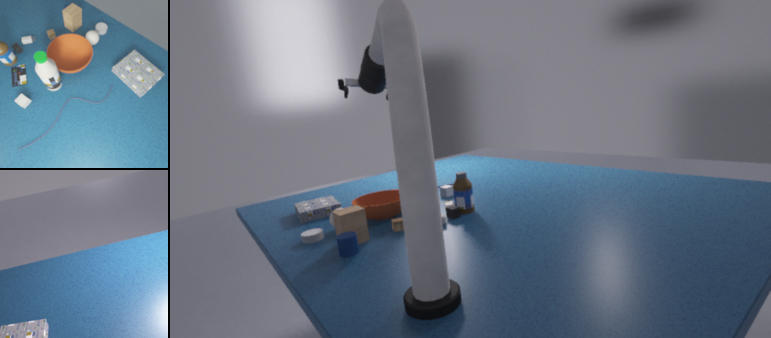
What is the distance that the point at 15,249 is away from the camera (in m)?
2.371

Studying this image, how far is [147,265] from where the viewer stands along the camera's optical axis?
644mm

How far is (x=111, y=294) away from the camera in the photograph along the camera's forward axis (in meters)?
0.556

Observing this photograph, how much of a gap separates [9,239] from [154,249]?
2.302 metres

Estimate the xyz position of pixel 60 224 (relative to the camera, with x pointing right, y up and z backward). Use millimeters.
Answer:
(-343, 430, -2781)

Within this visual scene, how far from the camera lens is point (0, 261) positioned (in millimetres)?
2182

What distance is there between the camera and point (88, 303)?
21.24 inches

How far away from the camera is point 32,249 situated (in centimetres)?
231.3

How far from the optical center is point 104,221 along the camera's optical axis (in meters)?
2.657

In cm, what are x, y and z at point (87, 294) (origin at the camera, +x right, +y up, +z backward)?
(1.0, -12.4, -57.1)

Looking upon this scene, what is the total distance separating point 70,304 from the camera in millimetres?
547

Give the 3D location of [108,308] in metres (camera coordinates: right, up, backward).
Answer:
(0.067, -0.152, -0.516)

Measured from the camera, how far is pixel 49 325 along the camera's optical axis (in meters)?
0.497
